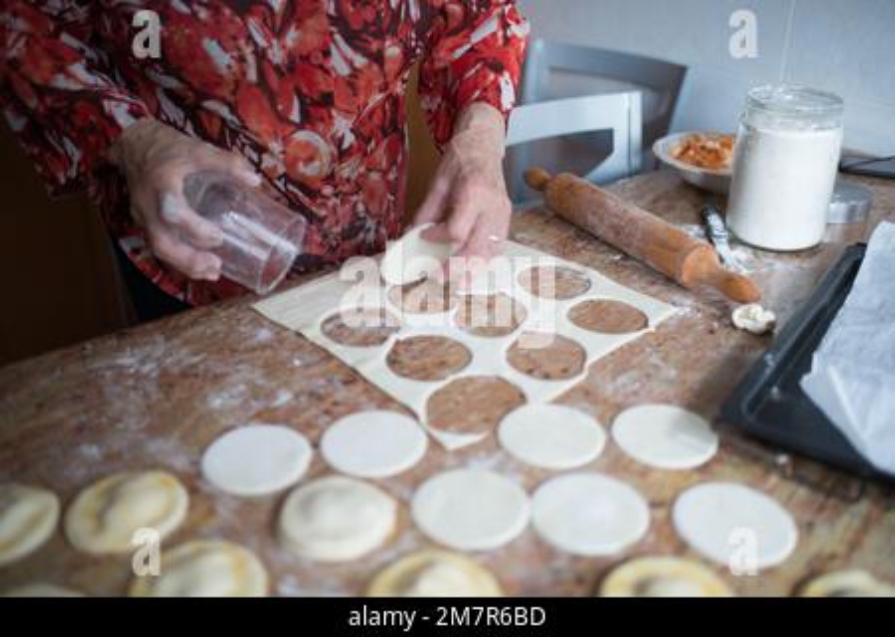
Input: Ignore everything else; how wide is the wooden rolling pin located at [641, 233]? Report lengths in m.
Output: 0.047
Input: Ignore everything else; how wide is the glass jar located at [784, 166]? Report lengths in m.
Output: 0.107
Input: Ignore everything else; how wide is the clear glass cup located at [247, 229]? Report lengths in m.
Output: 0.077
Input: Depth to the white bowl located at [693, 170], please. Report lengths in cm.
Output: 137.4
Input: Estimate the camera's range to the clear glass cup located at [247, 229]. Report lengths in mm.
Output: 1069
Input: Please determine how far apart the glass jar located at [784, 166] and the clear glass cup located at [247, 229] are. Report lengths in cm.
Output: 55.8
